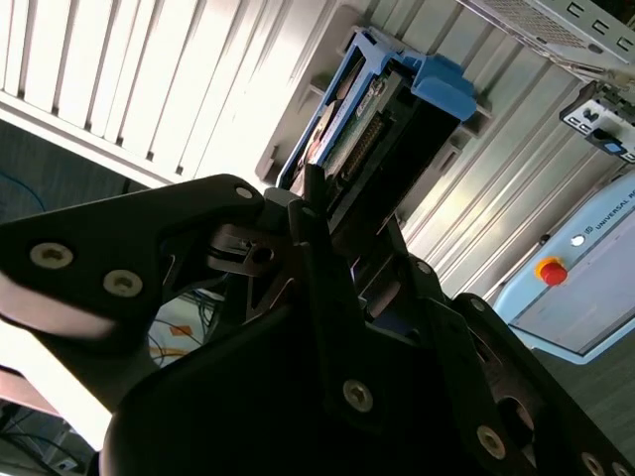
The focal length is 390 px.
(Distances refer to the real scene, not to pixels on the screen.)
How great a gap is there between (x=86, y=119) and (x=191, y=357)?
0.51 metres

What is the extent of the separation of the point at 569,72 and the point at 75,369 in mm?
524

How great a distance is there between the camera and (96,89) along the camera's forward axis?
457 millimetres

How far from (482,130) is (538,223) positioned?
7.31 inches

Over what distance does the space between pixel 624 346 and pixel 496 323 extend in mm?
2245

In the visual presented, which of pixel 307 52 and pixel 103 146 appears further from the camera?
pixel 103 146

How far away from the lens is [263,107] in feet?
1.51

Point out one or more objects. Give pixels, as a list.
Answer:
- disk (361, 129)

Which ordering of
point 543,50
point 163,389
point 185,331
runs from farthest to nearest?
point 185,331 > point 543,50 > point 163,389

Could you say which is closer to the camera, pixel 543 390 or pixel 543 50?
pixel 543 390

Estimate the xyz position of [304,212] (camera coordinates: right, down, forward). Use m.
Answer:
(-0.004, -0.007, 0.115)

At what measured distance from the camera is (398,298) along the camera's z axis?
0.388 feet

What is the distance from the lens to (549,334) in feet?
1.94

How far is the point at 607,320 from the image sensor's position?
1.915 ft

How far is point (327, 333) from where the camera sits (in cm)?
7.7

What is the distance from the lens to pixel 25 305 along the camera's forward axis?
2.54 inches

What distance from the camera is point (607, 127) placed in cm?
33.1

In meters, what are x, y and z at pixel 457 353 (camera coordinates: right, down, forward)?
(0.032, 0.027, 0.089)
